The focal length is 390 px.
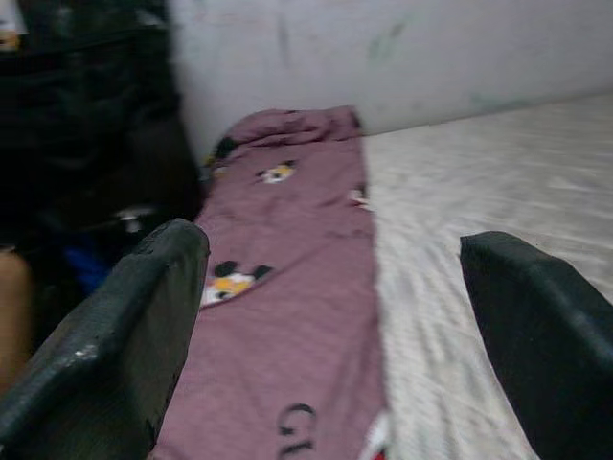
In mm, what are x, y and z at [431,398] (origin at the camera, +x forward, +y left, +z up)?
(471, -152, -210)

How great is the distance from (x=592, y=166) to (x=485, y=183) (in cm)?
23.0

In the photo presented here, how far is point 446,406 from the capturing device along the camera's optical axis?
18.00 inches

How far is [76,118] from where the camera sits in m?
0.936

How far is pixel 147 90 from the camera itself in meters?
0.975

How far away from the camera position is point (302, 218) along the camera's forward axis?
875mm

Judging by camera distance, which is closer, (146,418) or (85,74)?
(146,418)

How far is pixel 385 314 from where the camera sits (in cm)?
60.4

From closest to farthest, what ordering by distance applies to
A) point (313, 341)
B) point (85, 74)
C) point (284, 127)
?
point (313, 341), point (85, 74), point (284, 127)

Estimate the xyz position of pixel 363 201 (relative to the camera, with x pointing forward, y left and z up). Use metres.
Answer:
(0.887, -0.129, 0.054)

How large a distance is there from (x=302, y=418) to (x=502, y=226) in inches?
20.50

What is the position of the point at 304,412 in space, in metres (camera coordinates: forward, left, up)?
(0.464, 0.003, -0.224)

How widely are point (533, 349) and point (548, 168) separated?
3.242 feet

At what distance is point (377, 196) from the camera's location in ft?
3.090

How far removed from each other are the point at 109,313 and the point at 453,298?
61.1cm

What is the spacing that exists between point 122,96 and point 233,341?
2.230 feet

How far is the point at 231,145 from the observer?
1320mm

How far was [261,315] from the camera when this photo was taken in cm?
63.4

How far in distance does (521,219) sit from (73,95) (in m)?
1.020

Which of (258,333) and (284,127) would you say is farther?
(284,127)

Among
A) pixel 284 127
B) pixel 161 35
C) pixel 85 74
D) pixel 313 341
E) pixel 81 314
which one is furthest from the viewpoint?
pixel 284 127

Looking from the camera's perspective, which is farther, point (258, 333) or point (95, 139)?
point (95, 139)

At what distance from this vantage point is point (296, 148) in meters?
1.256
